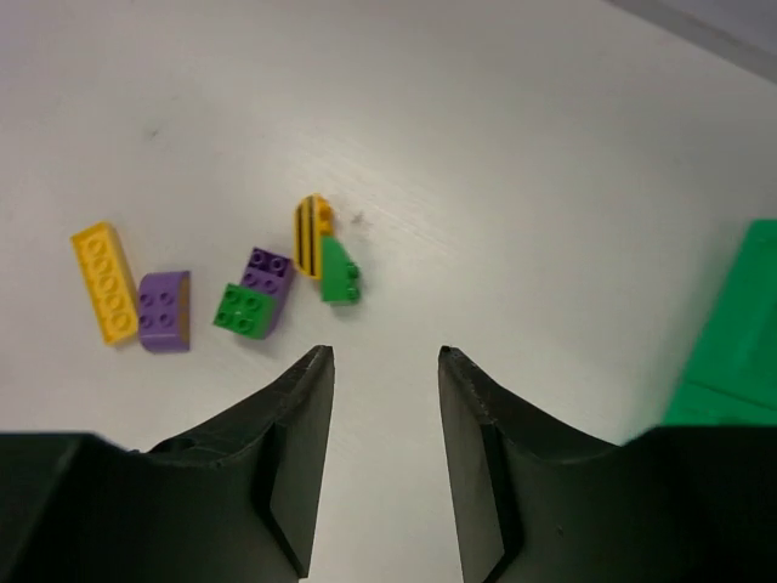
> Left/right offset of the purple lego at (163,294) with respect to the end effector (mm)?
165 mm to the left, more or less.
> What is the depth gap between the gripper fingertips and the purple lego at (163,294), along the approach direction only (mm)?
145 mm ahead.
